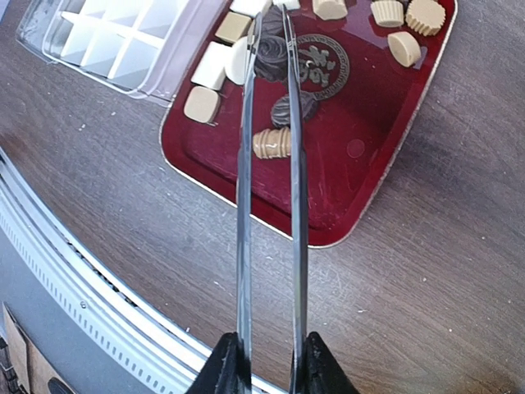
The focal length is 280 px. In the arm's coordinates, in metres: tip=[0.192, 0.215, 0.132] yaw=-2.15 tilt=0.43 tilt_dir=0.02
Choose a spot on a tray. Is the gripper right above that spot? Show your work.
Tray: at (358, 130)
Spot straight below the gripper: (310, 254)
Error right in the picture ≈ 0.037 m
Error up in the picture ≈ 0.093 m
Picture right, in the arm's axes = (cos(yaw), sin(yaw)) = (cos(-2.15), sin(-2.15)) = (-0.547, -0.837)
Picture up, in the arm's axes = (-sin(yaw), cos(yaw)) = (0.837, -0.547)
Move = error right · picture right + error up · picture up = 0.037 · (-0.547, -0.837) + 0.093 · (0.837, -0.547) = (0.058, -0.082) m
New position = tip + move = (0.192, 0.215) + (0.058, -0.082) = (0.250, 0.133) m
Length of the move = √(0.058² + (-0.082)²) = 0.100 m
Lined up (within 0.02 m)? 0.100 ≥ 0.02, so no
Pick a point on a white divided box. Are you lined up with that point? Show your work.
White divided box: at (111, 40)
Spot straight below the gripper: (310, 254)
Error right in the picture ≈ -0.163 m
Error up in the picture ≈ 0.190 m
Picture right, in the arm's axes = (cos(yaw), sin(yaw)) = (cos(-2.15), sin(-2.15)) = (-0.547, -0.837)
Picture up, in the arm's axes = (-sin(yaw), cos(yaw)) = (0.837, -0.547)
Move = error right · picture right + error up · picture up = -0.163 · (-0.547, -0.837) + 0.190 · (0.837, -0.547) = (0.248, 0.033) m
New position = tip + move = (0.192, 0.215) + (0.248, 0.033) = (0.440, 0.248) m
Length of the move = √(0.248² + 0.033²) = 0.250 m
Lined up (within 0.02 m)? 0.250 ≥ 0.02, so no
